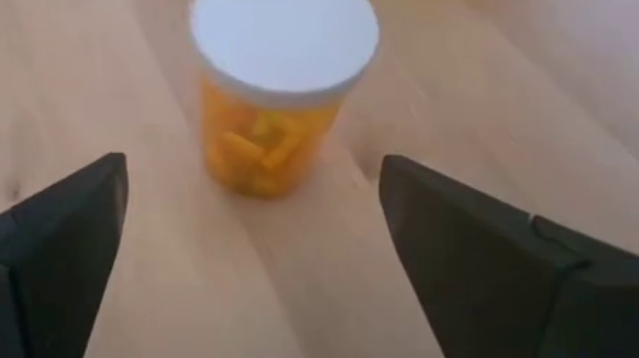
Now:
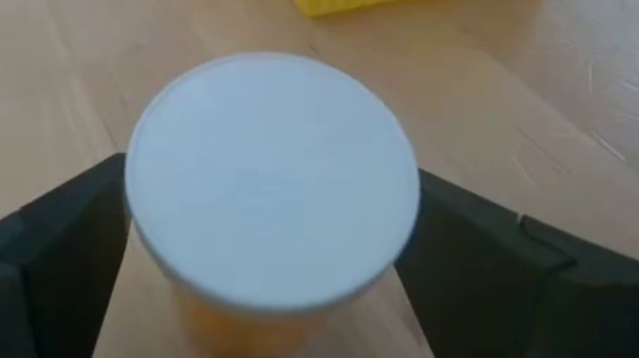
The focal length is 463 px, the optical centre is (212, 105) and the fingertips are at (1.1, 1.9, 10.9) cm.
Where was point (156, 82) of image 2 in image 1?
[182, 1]
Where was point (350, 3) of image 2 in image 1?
out of view
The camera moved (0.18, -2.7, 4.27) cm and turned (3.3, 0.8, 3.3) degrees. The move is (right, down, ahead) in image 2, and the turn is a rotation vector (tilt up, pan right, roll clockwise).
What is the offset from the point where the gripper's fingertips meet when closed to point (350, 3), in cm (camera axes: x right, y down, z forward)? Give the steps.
Same point in image 1: out of view, so can't triangulate
Estimated depth ≈ 18.3 cm
Right of the camera = (x - centre x) * depth / focal length = (350 - 212) * 18.3 / 463 = 5.5 cm
Down from the camera = (y - centre y) * depth / focal length = (3 - 105) * 18.3 / 463 = -4.0 cm
Offset = (right, down, depth) - fingertips = (5.5, -4.0, 18.3) - (1.1, 1.9, 10.9) = (4.4, -5.9, 7.4) cm
Would closing now pinch that exact spot? no
